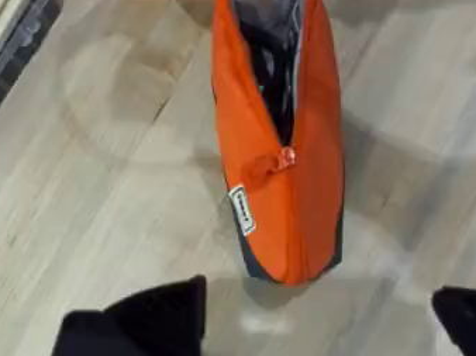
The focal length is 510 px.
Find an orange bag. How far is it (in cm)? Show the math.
Pixel: (276, 89)
Edge pixels: (220, 141), (339, 136)
Size in the image = √((339 - 220)² + (141 - 136)²) = 119 px
Real size ≈ 8.9 cm
Depth = focal length × real size / size in the image = 510 × 8.9 / 119 = 38.1 cm
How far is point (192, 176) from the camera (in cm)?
45.2
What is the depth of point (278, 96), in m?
0.406
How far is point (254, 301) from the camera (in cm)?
42.9
